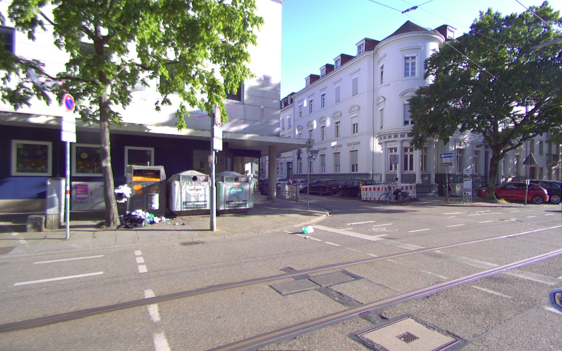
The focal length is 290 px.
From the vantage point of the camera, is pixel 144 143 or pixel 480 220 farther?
pixel 144 143

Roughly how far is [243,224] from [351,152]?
2222 cm

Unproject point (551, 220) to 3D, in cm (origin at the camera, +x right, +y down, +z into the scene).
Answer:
(959, 147, 1033)

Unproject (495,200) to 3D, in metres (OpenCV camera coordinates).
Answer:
(13.58, 1.43, 18.45)

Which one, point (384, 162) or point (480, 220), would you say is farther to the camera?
point (384, 162)

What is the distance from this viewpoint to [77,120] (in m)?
10.5

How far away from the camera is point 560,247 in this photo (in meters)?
6.29

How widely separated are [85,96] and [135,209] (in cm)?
409

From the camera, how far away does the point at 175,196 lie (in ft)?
32.6

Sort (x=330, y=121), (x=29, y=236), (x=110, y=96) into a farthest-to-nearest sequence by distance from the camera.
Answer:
(x=330, y=121) → (x=110, y=96) → (x=29, y=236)

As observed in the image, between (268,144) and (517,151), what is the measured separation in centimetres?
3153

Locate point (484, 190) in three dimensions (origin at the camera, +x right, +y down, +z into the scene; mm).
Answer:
(13959, 847, 19987)

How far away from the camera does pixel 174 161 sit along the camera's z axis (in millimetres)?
13753

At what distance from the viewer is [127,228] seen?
320 inches

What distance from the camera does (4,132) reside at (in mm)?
10662

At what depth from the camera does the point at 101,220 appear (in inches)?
333

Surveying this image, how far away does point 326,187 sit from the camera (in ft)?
88.8

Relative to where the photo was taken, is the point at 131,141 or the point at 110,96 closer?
the point at 110,96

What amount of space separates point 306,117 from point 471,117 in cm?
2082

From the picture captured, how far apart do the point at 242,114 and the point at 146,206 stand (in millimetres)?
8031

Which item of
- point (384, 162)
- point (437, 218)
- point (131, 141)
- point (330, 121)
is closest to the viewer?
point (437, 218)

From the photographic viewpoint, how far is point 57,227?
8023 mm

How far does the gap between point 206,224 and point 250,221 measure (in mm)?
1462
